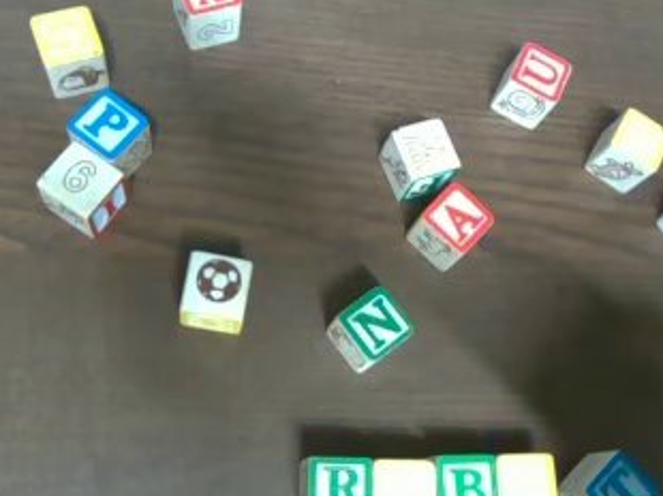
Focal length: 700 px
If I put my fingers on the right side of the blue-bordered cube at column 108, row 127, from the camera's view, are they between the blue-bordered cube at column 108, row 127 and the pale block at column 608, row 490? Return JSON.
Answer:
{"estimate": "yes"}
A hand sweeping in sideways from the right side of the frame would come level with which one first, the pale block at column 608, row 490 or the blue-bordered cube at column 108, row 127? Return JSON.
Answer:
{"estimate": "the pale block"}
